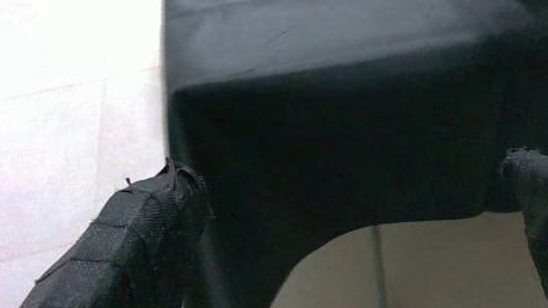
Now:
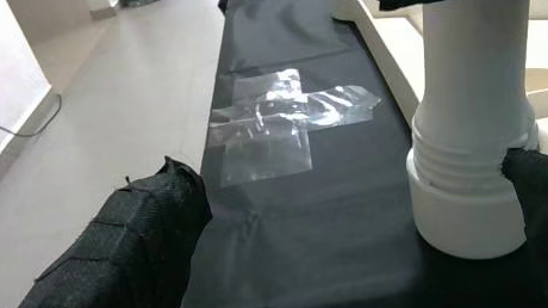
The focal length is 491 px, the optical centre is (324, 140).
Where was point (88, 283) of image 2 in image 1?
on the gripper
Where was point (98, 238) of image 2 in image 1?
on the gripper
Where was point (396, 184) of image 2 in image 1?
out of view
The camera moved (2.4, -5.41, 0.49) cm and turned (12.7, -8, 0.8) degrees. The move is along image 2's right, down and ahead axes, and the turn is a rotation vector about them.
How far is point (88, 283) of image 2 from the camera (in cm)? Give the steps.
In image 1: it moves with the camera, so can't triangulate
Depth: about 6.2 cm
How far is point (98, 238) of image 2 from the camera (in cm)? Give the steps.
In image 1: it moves with the camera, so can't triangulate
Depth: about 7.1 cm
